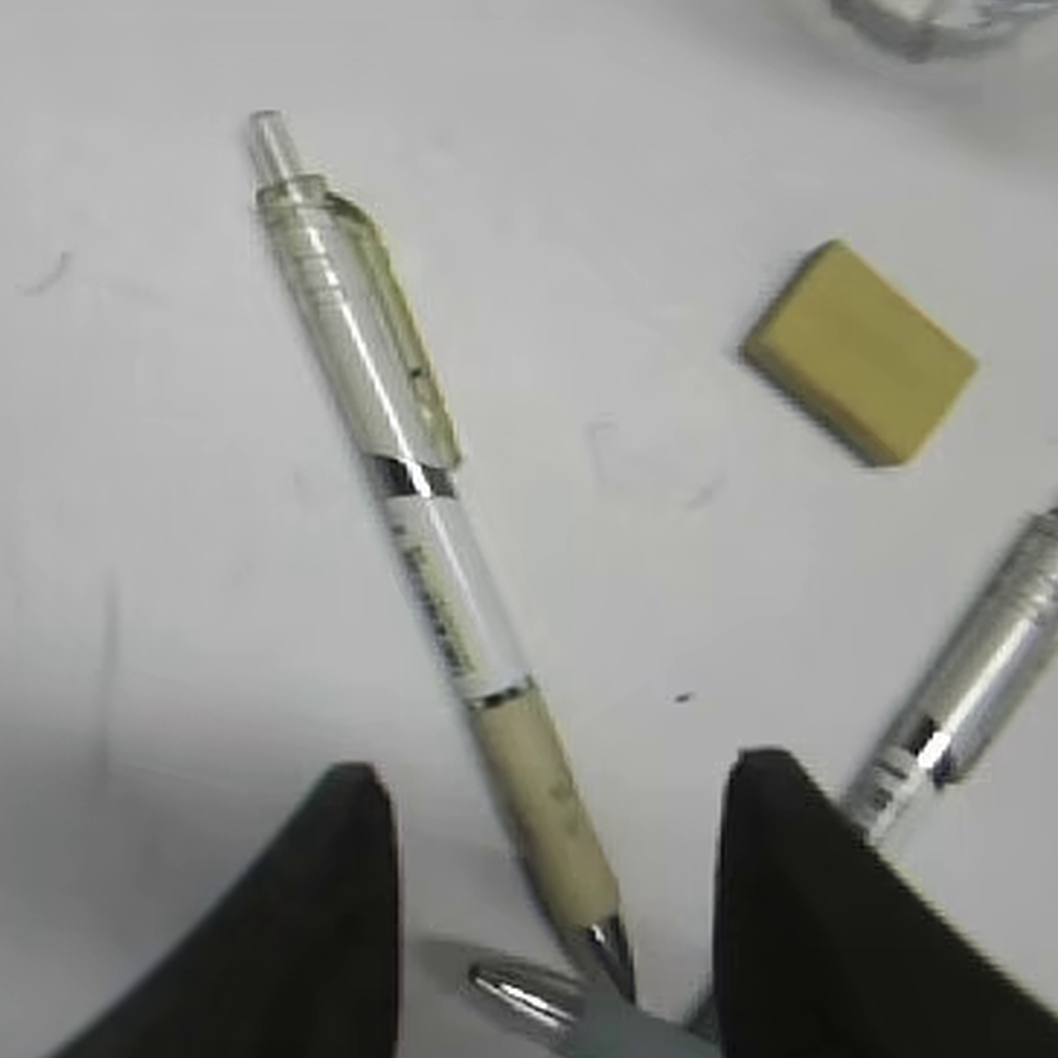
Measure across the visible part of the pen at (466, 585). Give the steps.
Actual size ≈ 14.9 cm
Endpoints: (273, 114), (633, 991)
Apparent size = √((633 - 273)² + (991 - 114)²) = 948 px
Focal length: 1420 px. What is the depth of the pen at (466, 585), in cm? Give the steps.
Depth = focal length · actual size / apparent size = 1420 · 14.9 / 948 = 22.3 cm
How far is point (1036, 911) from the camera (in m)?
0.247
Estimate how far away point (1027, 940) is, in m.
0.247
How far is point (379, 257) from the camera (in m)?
0.223
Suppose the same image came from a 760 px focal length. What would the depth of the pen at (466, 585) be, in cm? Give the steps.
Depth = focal length · actual size / apparent size = 760 · 14.9 / 948 = 11.9 cm
